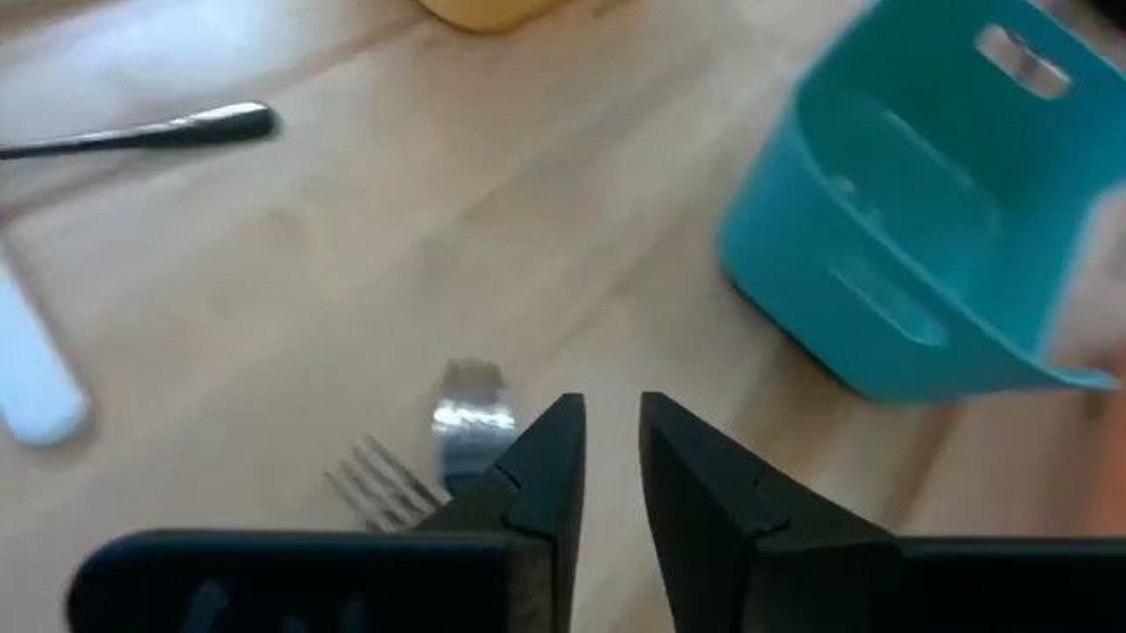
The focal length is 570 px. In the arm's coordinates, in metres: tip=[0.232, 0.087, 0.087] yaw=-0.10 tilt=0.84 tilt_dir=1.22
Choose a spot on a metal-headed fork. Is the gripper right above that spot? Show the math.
Metal-headed fork: at (474, 426)
Where the gripper would land: (522, 499)
Offset right in the image ≈ -0.018 m
Offset up in the image ≈ 0.022 m
Image right, in the arm's axes = (cos(yaw), sin(yaw)) = (cos(-0.10), sin(-0.10)) = (0.995, -0.100)
Image up, in the arm's axes = (-sin(yaw), cos(yaw)) = (0.100, 0.995)
Move = offset right × image right + offset up × image up = -0.018 × (0.995, -0.100) + 0.022 × (0.100, 0.995) = (-0.016, 0.024) m
Target = tip + move = (0.232, 0.087) + (-0.016, 0.024) = (0.216, 0.111) m
Distance to move = √((-0.016)² + 0.024²) = 0.029 m
Lined up (within 0.02 m)? 0.029 ≥ 0.02, so no
